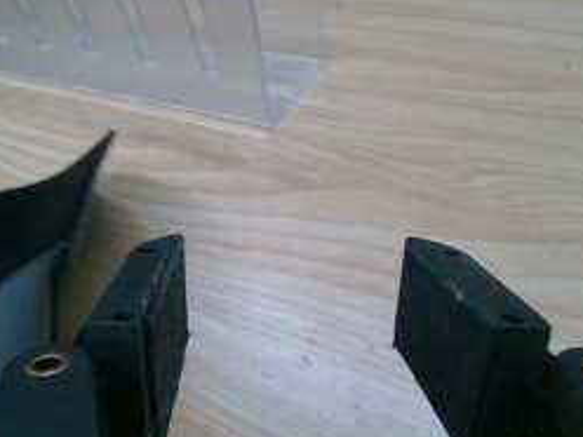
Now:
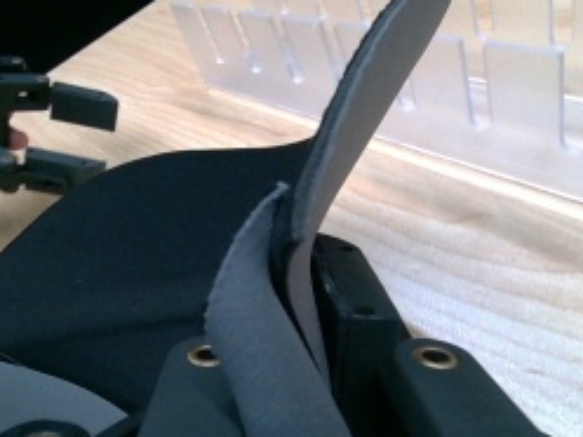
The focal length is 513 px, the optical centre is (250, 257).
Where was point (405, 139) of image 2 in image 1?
[103, 88]
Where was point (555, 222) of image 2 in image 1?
[215, 136]
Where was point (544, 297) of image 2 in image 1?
[202, 188]
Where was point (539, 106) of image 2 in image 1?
[181, 40]
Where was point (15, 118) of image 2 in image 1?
out of view
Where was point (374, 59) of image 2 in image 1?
moved
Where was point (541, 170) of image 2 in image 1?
[201, 97]
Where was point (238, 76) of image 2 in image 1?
out of view
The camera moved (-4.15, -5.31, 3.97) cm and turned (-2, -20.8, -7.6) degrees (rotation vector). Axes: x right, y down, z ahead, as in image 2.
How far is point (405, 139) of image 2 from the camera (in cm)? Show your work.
Match in image 1: (103, 88)
Lens distortion: small
With the camera's turn undone = (103, 88) rotated by (2, 20.8, 7.6) degrees = (316, 67)
Shift in x = 316 - 405 = -89 px
Pixels from centre = 316 - 250 = 66 px
Depth = (focal length * move right - pixels from centre * move ahead) / shift = (513 * (-4.15) - 66 * 3.97) / (-89) = (-2128.95 - 262.02) / (-89) = -2390.97 / (-89) = 26.9 cm
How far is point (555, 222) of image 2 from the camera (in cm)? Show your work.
Match in image 1: (215, 136)
Lens distortion: small
With the camera's turn undone = (215, 136) rotated by (2, 20.8, 7.6) degrees = (425, 120)
Shift in x = 425 - 555 = -130 px
Pixels from centre = 425 - 250 = 175 px
Depth = (focal length * move right - pixels from centre * move ahead) / shift = (513 * (-4.15) - 175 * 3.97) / (-130) = (-2128.95 - 694.75) / (-130) = -2823.7 / (-130) = 21.7 cm
